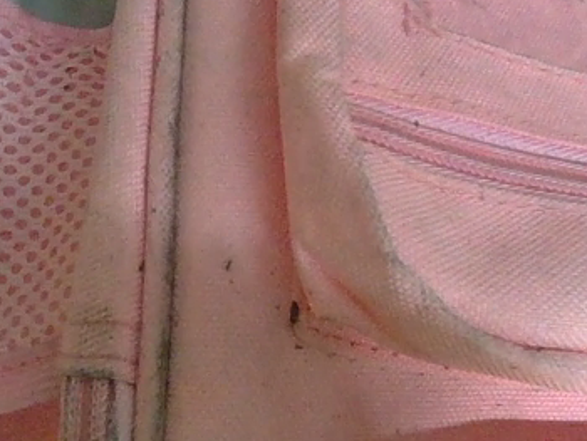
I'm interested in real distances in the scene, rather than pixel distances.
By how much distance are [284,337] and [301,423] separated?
0.013m

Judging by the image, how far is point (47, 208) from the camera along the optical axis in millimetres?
106

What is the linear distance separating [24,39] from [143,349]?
5.8cm

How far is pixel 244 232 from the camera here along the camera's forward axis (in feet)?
0.340

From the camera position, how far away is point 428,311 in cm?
9.8

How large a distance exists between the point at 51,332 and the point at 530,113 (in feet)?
0.325

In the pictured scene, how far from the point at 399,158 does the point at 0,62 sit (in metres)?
0.071

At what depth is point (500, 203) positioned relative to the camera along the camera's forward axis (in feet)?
0.403

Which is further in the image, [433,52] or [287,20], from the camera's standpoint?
[433,52]

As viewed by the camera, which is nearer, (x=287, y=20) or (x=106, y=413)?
(x=106, y=413)

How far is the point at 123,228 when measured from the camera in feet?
0.315

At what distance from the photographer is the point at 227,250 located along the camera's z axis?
102mm

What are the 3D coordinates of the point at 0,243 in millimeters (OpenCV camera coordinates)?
(-46, 4, 101)

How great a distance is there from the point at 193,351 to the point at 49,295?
0.025 meters

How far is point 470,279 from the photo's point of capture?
0.111m

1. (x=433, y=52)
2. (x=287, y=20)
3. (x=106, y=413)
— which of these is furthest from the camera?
(x=433, y=52)

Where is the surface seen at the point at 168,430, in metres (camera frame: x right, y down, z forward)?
(-0.018, 0.030, 0.092)

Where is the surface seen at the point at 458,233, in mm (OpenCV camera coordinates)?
(28, 2, 117)

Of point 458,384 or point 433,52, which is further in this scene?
point 433,52

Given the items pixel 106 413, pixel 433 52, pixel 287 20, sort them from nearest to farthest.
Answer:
pixel 106 413
pixel 287 20
pixel 433 52

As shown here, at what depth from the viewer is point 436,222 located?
0.383 feet

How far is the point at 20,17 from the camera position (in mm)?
111
